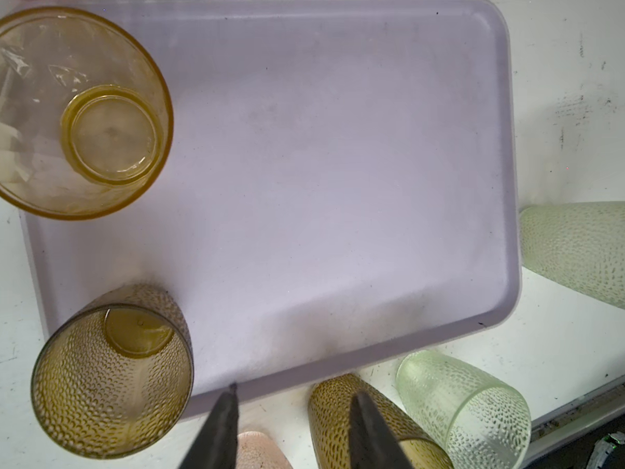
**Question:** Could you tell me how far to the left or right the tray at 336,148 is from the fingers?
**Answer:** 3.8 cm right.

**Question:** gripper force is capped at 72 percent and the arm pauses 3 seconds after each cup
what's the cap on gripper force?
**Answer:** 72 percent

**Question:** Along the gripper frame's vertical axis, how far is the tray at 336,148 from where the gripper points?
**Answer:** The tray at 336,148 is 0.4 cm up.

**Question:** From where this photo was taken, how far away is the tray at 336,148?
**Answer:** Estimated at 27.5 cm.

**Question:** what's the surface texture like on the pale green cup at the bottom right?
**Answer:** small raised bumps

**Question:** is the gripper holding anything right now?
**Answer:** no, the dark fingers look open with nothing held between them.

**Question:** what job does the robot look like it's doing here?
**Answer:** it seems to be moving cups onto or off a tray.

